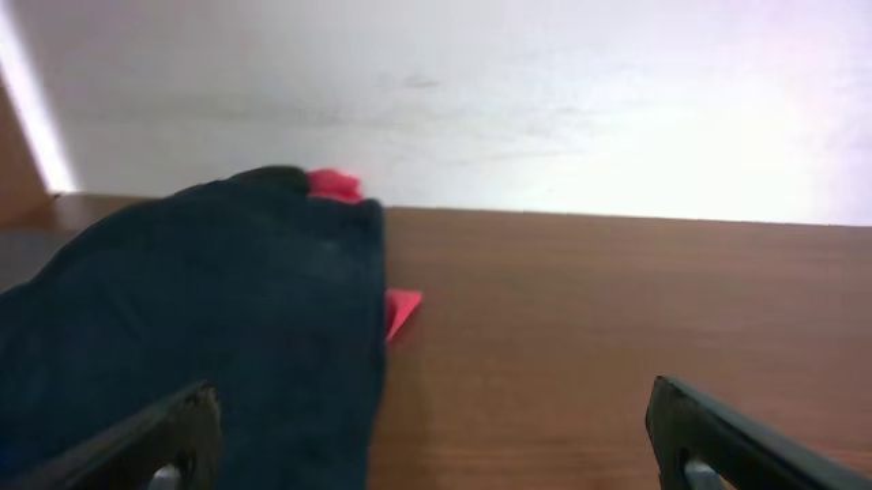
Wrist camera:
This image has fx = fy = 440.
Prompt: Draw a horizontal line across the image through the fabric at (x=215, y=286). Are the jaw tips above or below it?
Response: below

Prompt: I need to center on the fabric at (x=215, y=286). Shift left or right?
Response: left

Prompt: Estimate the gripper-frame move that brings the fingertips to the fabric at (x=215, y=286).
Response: left: 6.6 inches, down: 4.1 inches, forward: 8.6 inches

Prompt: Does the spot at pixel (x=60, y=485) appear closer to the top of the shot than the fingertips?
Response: no

